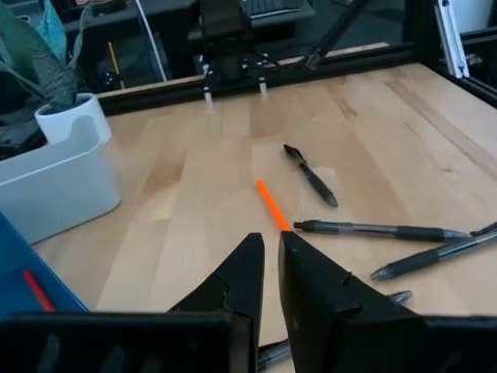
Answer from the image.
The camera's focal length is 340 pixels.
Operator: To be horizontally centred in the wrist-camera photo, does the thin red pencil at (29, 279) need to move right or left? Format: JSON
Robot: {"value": "right"}
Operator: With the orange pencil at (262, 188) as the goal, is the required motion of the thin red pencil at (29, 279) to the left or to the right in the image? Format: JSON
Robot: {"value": "right"}
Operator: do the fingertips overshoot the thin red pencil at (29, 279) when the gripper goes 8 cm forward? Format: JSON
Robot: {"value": false}
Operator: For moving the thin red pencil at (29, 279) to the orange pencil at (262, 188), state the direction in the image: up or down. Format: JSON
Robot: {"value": "up"}
